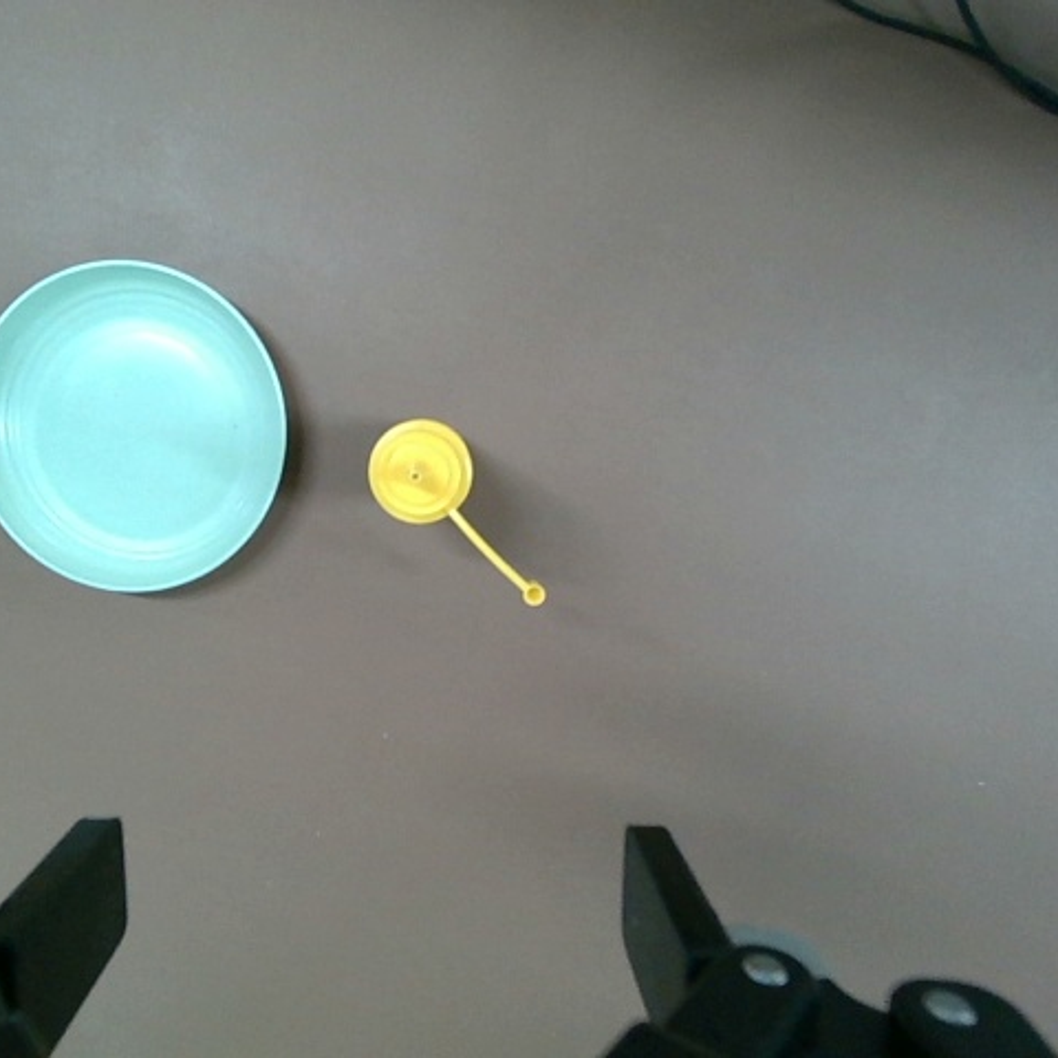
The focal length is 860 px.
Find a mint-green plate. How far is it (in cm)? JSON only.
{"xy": [126, 406], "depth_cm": 52.9}
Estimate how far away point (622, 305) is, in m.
0.511
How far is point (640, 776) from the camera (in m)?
0.547
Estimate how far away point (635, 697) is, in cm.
54.0
